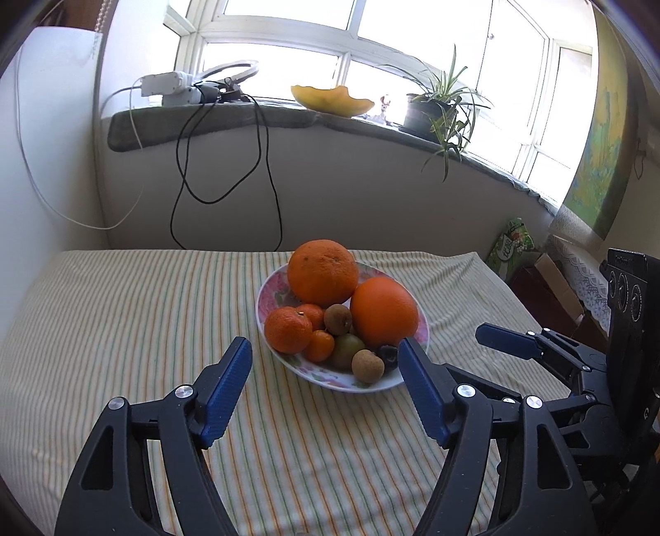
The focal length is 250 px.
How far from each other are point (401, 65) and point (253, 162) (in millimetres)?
1094

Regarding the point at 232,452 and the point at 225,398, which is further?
the point at 232,452

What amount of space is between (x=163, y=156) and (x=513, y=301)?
0.698 m

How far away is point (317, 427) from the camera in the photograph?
0.176 meters

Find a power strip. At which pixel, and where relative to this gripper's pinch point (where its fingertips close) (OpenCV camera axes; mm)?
(165, 85), offset (-306, -398, 180)

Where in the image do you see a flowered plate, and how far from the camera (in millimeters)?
[270,291], 251 millimeters

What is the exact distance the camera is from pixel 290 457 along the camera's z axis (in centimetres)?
15.0

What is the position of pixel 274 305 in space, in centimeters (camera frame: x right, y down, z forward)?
(-4.9, 3.1, 24.4)

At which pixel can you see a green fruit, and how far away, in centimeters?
[347, 351], 20.8 centimeters

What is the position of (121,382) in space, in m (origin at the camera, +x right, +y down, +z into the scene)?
(-0.181, 0.097, 0.155)

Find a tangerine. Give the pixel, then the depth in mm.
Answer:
(288, 330), 180 mm

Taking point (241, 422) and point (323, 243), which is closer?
point (241, 422)

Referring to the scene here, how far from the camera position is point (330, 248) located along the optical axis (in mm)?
250

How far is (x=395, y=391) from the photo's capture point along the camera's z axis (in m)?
0.214

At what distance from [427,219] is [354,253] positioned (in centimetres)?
34.7

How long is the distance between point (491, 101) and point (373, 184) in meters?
1.481

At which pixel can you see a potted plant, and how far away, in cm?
[437, 107], 42.8 cm

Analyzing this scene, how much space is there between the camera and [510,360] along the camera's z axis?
0.265 metres

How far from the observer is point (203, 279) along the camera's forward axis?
279mm

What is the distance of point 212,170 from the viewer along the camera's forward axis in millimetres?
417

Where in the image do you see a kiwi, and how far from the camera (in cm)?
(337,318), 21.4 cm

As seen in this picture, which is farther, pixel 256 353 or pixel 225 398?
pixel 256 353

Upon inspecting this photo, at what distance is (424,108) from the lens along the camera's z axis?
1.517ft
